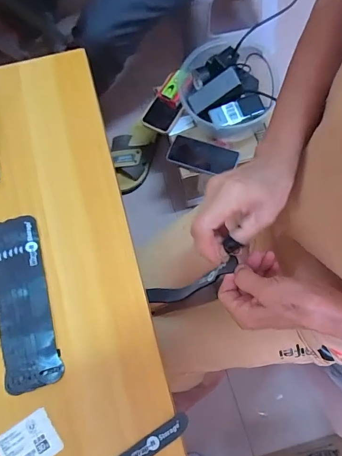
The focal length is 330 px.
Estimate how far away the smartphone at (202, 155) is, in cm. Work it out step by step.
Edges: (169, 148), (235, 166)
Physical size parallel to the image plane ≈ 16.6 cm
Size in the image = √((235 - 169)² + (166 - 148)²) = 68 px
Depth = focal length · physical size / size in the image = 330 · 16.6 / 68 = 80.6 cm
